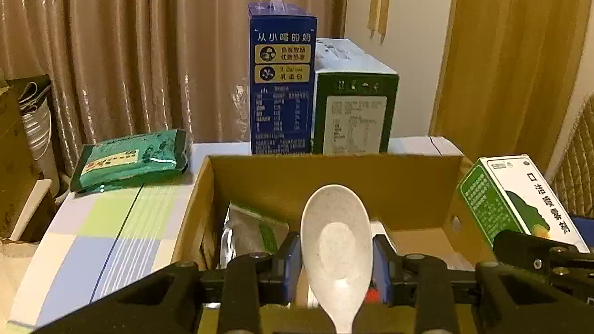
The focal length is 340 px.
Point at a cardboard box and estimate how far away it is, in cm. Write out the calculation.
Location: (355, 93)
Endpoints: (314, 95), (395, 99)
Apparent size = sqrt((395 - 314)**2 + (99 - 95)**2) = 81 px
True size ~ 12.3 cm
Depth = focal length * true size / apparent size = 340 * 12.3 / 81 = 51.6 cm
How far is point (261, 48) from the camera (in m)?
0.424
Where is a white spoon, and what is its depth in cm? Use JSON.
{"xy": [335, 220], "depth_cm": 16.1}
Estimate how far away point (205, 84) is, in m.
1.372
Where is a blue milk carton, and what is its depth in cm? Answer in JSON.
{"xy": [281, 29], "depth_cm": 41.8}
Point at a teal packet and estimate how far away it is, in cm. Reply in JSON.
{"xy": [130, 161], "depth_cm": 48.5}
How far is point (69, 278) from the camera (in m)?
0.315
